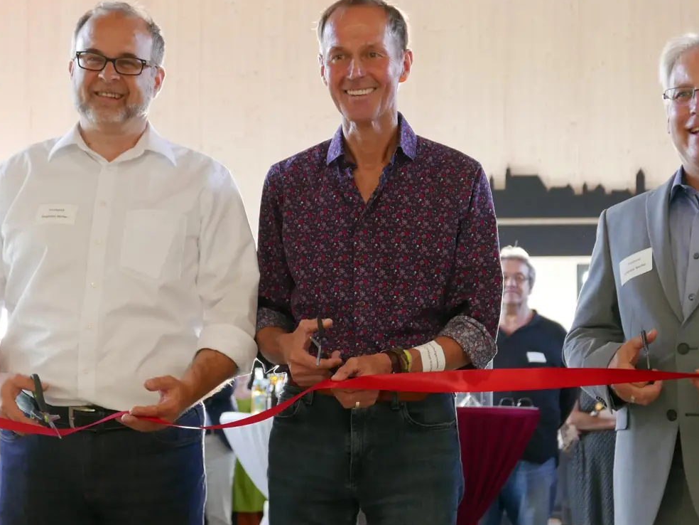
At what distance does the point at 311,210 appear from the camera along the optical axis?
2.12 meters

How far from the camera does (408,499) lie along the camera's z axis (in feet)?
6.29

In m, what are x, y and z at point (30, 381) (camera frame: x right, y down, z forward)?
(-0.62, 0.23, 2.00)

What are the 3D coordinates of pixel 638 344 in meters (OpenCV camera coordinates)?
(0.57, 0.16, 1.99)

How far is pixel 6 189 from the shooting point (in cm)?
222

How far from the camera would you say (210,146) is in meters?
10.7

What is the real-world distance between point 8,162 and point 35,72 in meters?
9.45

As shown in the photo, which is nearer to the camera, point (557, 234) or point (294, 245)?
point (294, 245)

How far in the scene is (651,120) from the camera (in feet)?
32.2

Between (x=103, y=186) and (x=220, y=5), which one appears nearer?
(x=103, y=186)

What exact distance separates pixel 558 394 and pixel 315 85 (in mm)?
6005

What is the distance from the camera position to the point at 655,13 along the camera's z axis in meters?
9.97

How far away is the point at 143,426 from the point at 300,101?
8.87 m

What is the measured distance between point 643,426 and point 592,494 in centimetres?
347

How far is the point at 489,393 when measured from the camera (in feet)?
17.1

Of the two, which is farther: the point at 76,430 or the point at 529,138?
the point at 529,138

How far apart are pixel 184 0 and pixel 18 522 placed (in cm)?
965

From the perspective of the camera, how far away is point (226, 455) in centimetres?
585

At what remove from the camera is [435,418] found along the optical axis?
1.97 metres

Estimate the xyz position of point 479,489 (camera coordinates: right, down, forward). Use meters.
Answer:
(0.54, 0.95, 4.22)

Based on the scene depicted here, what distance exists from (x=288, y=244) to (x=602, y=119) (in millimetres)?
8360
